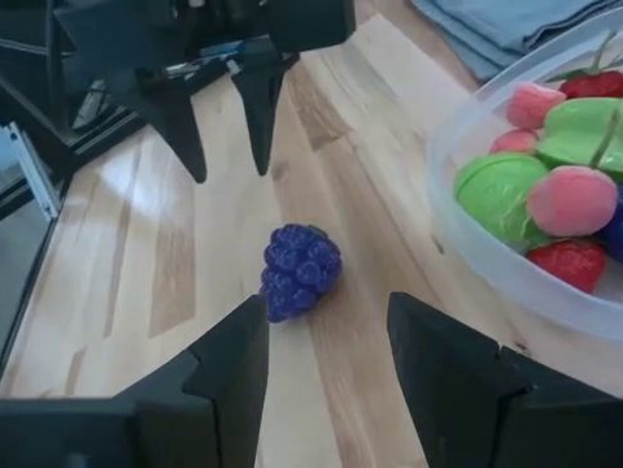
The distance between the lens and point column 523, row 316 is 21.4 cm.
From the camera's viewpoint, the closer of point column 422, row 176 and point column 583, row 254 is point column 583, row 254.
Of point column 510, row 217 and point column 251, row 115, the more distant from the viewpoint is point column 251, row 115.
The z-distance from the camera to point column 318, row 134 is 39.7 cm.
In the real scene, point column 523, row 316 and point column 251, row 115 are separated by 18.8 cm, point to point.
